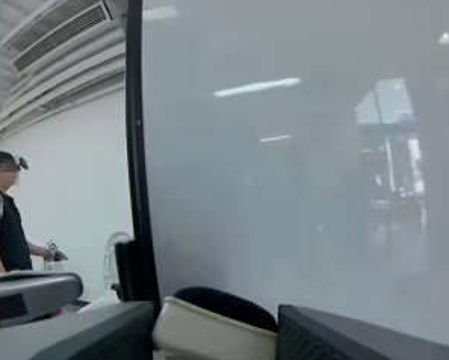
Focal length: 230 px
Need depth of the eraser seen at 213,354 from the camera.
73 mm
Between the glossy white whiteboard seen at 380,116 and the spot at pixel 70,9, what's closest to the camera?
the glossy white whiteboard seen at 380,116
Tell me how far into the scene the spot at pixel 32,209 sits, measured from the camera.
2432 mm
Estimate how far from the lens the spot at pixel 347,339 is.
53 mm
Which of the spot at pixel 104,138 and the spot at pixel 162,52 is at the front, depth-wise?
the spot at pixel 162,52
How far apart, point to point, are the eraser seen at 213,354 and the glossy white whiteboard seen at 380,116?
203 mm
Between the spot at pixel 141,309 and the spot at pixel 61,97, which is nearer the lens?
the spot at pixel 141,309
How long would a straight line from the spot at pixel 162,52 to the spot at pixel 141,309 be?
228 mm
